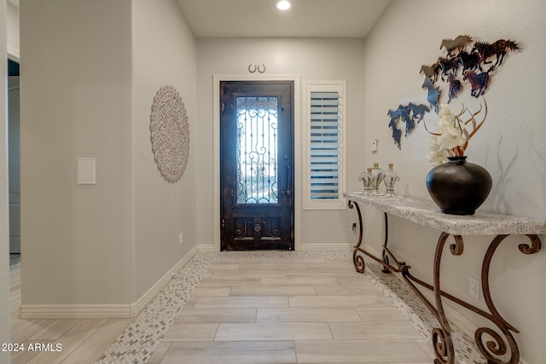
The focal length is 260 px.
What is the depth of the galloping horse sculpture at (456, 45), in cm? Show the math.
Edges: (439, 48), (473, 40)
Actual size ≈ 23.4 cm
Size in pixels = √((473 - 439)² + (48 - 40)²) = 35 px
Distance = focal length · actual size / size in pixels = 260 · 23.4 / 35 = 173.8 cm
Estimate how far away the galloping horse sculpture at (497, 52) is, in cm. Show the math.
Edges: (471, 51), (521, 47)
Actual size ≈ 28.3 cm
Size in pixels = √((521 - 471)² + (51 - 47)²) = 50 px
Distance = focal length · actual size / size in pixels = 260 · 28.3 / 50 = 147.2 cm
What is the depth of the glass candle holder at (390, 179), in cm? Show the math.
Edges: (389, 163), (393, 196)
Actual size ≈ 29.9 cm
Size in pixels = √((393 - 389)² + (196 - 163)²) = 33 px
Distance = focal length · actual size / size in pixels = 260 · 29.9 / 33 = 235.6 cm
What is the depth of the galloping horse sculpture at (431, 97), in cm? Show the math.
Edges: (425, 77), (438, 111)
Actual size ≈ 29.6 cm
Size in pixels = √((438 - 425)² + (111 - 77)²) = 36 px
Distance = focal length · actual size / size in pixels = 260 · 29.6 / 36 = 213.8 cm
